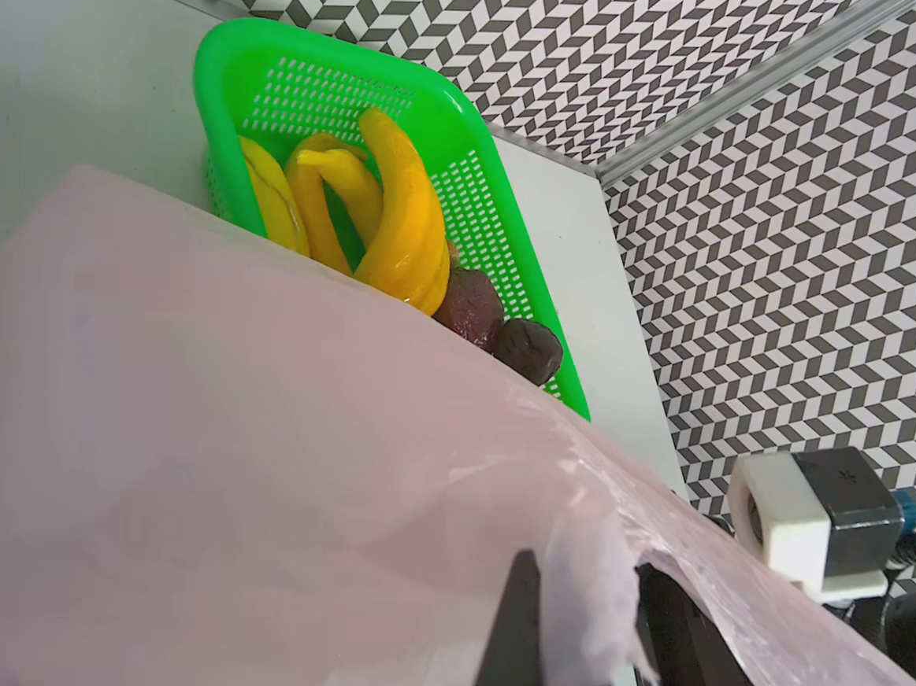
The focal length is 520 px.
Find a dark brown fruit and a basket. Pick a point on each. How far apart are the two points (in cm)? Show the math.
Dark brown fruit: pixel (528, 345), depth ≈ 45.1 cm
Basket: pixel (286, 83), depth ≈ 40.4 cm
Offset across the image ≈ 26.9 cm
Depth offset = 45.1 − 40.4 = 4.7 cm
Straight-line distance = √(offset across the image² + depth offset²) = √(26.9² + 4.7²) = 27.3 cm
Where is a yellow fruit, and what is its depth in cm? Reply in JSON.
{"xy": [343, 171], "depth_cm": 42.0}
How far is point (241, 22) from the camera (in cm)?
35.4
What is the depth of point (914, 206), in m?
0.677
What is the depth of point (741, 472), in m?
0.199
